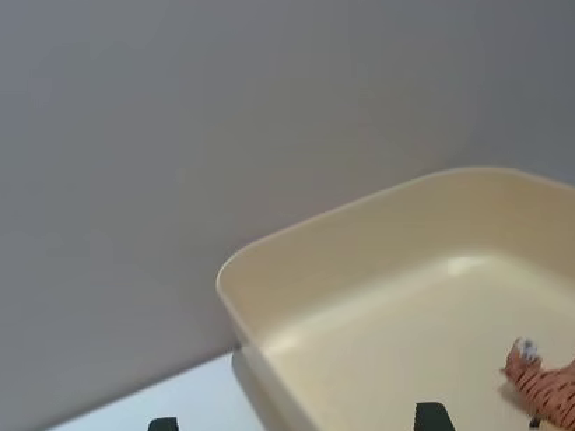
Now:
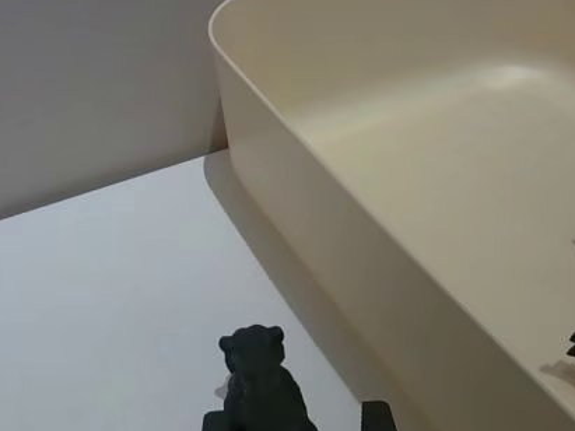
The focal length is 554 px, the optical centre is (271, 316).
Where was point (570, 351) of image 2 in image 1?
out of view
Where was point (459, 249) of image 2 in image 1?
[405, 405]
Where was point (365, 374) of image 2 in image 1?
out of view
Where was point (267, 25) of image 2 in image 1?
[259, 268]
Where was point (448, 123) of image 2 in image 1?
[409, 308]
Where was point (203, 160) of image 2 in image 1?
[231, 355]
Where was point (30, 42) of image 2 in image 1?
[110, 304]
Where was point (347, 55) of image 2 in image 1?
[324, 273]
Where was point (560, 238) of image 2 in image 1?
[486, 388]
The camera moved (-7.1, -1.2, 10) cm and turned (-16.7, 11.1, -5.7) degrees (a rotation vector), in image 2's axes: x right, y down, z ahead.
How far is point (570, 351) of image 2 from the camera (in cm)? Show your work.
In image 1: out of view, so can't triangulate
Depth by eye ≈ 20.6 cm
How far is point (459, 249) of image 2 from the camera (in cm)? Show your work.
In image 1: (405, 405)
Lens distortion: small
Corrected for the turn = (405, 405) rotated by (16.7, -11.1, 5.7) degrees = (293, 249)
Shift in x = 293 − 459 = -166 px
Pixels from centre = 293 − 271 = 22 px
Depth = (focal length × move right − pixels from centre × move ahead) / shift = (554 × (-7.1) − 22 × 10) / (-166) = (-3933.4 − 220) / (-166) = -4153.4 / (-166) = 25.0 cm
